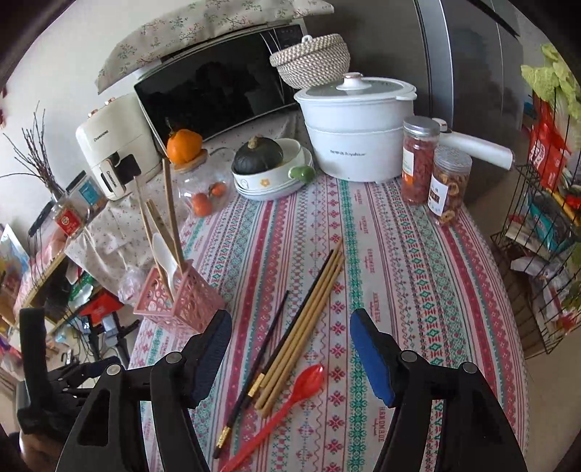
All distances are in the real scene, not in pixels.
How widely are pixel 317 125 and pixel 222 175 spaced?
0.234 metres

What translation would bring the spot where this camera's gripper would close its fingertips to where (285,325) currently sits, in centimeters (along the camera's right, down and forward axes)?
(-0.9, 5.2, 14.5)

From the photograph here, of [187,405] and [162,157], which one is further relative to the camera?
[162,157]

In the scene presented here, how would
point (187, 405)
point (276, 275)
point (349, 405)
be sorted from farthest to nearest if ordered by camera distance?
1. point (276, 275)
2. point (349, 405)
3. point (187, 405)

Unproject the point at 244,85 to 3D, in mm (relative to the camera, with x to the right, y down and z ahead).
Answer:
(-119, -423, 430)

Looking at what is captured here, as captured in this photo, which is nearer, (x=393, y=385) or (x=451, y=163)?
(x=393, y=385)

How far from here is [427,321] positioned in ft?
0.730

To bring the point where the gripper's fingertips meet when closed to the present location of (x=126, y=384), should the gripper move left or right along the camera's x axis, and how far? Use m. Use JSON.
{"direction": "left", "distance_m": 0.065}

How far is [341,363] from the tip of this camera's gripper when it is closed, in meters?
0.137

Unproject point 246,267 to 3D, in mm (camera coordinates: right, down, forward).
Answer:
(-71, 18, 348)

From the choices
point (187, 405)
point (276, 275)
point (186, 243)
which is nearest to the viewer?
point (187, 405)

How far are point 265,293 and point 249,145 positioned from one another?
0.924 feet

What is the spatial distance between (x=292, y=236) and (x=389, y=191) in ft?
0.650

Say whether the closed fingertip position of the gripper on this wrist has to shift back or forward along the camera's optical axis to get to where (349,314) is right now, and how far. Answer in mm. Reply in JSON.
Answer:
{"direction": "forward", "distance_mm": 130}

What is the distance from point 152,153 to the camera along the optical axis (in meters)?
0.513

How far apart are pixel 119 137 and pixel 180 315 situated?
0.552 meters

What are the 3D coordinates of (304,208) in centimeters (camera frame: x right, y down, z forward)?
(2.2, -8.4, 39.9)

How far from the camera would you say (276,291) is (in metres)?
0.307

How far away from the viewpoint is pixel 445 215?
277mm

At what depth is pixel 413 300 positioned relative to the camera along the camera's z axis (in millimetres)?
245

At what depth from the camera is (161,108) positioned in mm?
379

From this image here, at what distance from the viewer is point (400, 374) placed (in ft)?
0.227

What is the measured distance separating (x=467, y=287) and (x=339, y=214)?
0.237 meters

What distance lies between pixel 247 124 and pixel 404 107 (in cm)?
42.7

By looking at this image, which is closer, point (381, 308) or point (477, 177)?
point (381, 308)

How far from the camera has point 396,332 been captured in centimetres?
22.7

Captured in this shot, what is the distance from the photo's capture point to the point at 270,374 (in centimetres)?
22.9
